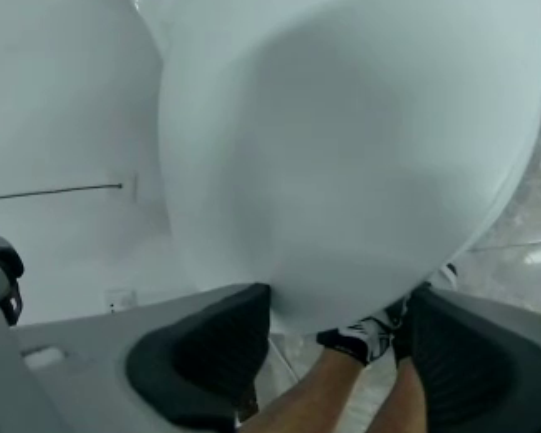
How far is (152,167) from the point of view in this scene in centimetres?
81.8

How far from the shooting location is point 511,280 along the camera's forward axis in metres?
0.338

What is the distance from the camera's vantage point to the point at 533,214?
299mm

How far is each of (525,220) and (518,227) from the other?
1.8 centimetres

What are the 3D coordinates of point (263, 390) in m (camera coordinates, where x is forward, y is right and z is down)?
(0.897, -0.051, 0.645)

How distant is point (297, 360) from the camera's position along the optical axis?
76.4cm

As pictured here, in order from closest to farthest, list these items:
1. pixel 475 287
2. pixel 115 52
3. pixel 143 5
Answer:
pixel 143 5, pixel 475 287, pixel 115 52

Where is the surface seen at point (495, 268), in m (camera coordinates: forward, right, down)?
(0.360, 0.408, 0.122)

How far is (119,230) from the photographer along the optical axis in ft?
2.442

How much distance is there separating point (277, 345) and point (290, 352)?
0.056 metres

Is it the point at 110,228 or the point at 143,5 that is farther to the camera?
the point at 110,228

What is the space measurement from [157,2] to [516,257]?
76.2 centimetres

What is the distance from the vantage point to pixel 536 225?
29.7 cm

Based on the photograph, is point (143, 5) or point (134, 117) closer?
point (143, 5)

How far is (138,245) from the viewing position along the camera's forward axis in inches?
30.77

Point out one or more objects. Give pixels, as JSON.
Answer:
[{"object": "toilet lid", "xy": [355, 70]}]

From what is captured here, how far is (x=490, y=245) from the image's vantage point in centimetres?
36.4

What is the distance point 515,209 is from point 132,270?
0.969 meters
